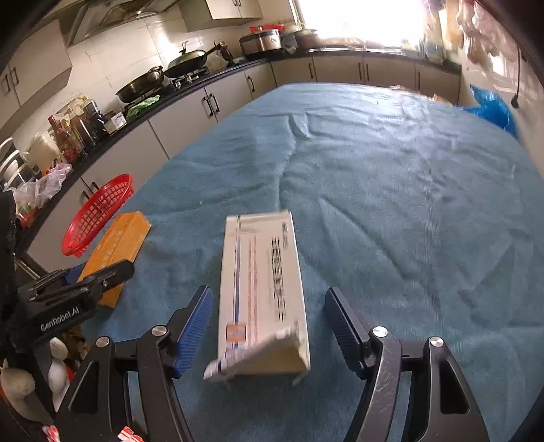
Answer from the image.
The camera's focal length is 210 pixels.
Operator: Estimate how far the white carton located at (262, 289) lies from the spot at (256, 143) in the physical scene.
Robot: 21.8cm.
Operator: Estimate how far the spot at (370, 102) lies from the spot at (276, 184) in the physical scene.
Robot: 30.8cm.
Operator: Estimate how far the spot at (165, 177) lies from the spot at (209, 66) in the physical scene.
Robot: 155.7cm.
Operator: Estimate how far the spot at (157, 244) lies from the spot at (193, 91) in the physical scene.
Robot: 104.0cm.
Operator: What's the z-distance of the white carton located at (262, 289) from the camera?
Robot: 11.8cm.
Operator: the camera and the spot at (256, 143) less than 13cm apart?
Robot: No.
